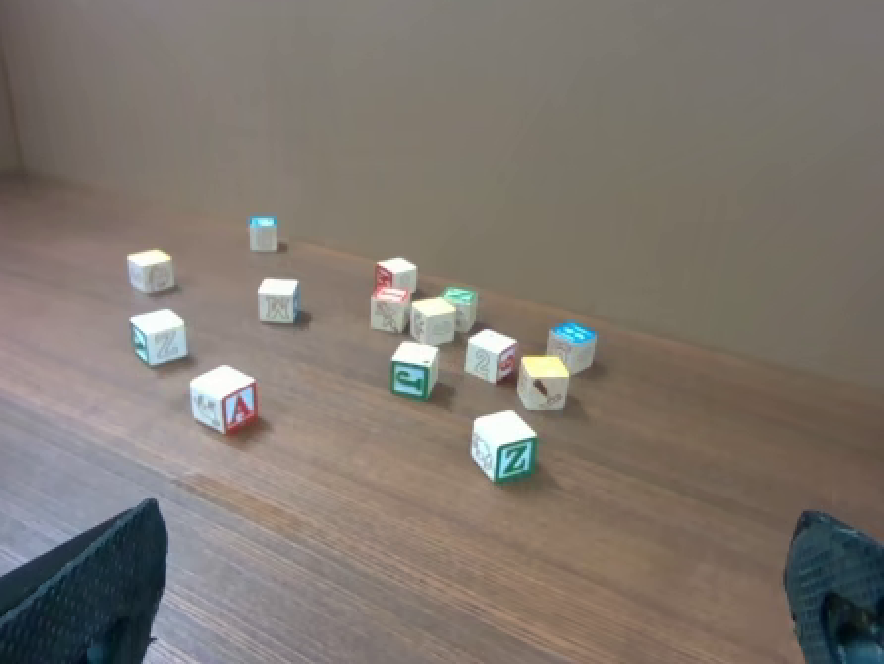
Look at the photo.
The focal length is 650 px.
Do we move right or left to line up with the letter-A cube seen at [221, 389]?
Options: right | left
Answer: left
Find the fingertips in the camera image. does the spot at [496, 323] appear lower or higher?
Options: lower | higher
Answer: higher
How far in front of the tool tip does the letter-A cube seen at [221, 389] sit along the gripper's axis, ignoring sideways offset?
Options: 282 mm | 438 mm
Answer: 282 mm
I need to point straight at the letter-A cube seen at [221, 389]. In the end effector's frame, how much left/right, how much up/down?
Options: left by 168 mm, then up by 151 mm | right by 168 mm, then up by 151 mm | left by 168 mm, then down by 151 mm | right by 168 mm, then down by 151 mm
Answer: left by 168 mm, then down by 151 mm
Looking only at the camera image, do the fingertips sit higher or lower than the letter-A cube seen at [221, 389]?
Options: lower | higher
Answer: lower
